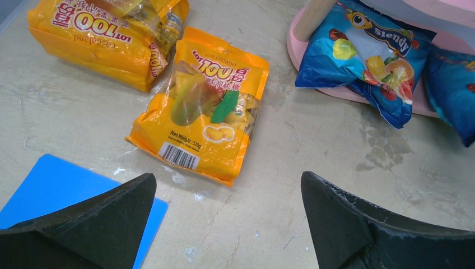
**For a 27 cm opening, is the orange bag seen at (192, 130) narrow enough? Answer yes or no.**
Yes

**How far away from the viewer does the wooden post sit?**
Around 32.9 cm

